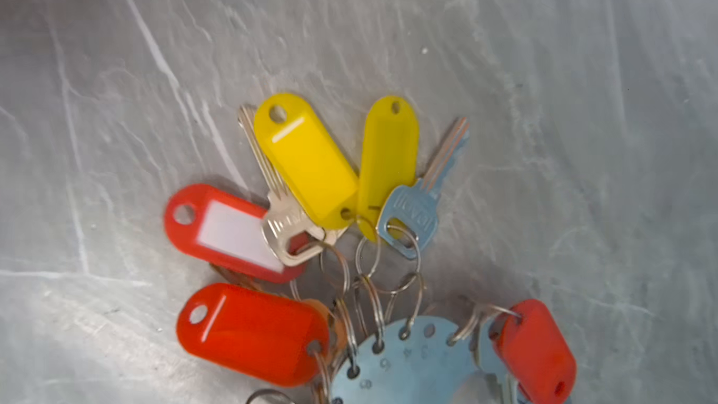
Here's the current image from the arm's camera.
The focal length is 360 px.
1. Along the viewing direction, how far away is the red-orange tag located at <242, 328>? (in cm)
About 10.5cm from the camera.
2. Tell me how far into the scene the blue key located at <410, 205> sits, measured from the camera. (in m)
I'd estimate 0.128m.
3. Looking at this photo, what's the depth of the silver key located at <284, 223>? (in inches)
Close to 4.9in.
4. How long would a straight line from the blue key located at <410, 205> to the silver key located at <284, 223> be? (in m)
The distance is about 0.046m.
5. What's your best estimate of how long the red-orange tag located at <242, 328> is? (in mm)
39mm, roughly.
